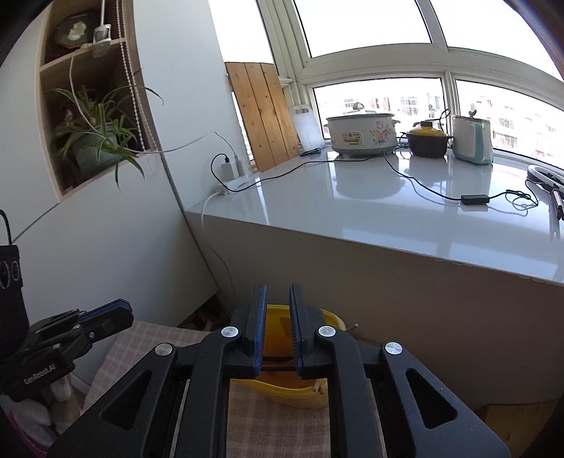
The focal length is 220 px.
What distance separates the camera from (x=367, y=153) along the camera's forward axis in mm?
655

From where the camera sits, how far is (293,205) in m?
0.441

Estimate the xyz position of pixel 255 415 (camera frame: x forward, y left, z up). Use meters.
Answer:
(0.253, 0.036, -0.287)

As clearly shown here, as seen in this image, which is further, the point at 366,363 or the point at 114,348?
the point at 114,348

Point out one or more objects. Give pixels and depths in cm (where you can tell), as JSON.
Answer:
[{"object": "flowered cooker", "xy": [361, 135], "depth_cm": 62.4}, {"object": "pale kettle", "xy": [472, 139]}, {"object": "potted plant", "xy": [94, 140]}, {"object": "yellow lid", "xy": [426, 131], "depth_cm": 53.8}]

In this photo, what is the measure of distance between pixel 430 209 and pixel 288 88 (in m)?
0.913

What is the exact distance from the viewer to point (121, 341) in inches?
16.27

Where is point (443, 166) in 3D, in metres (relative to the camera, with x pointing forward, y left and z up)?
(0.475, -0.485, 0.197)

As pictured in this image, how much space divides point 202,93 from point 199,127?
119mm

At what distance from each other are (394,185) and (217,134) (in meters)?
0.540

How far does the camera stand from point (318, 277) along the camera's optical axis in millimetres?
367

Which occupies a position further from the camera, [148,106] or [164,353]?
[148,106]

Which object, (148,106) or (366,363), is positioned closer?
(366,363)

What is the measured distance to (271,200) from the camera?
496 mm

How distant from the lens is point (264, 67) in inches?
27.33

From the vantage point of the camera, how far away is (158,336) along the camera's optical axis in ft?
1.398

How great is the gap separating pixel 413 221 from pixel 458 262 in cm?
11.3

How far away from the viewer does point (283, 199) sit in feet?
1.606
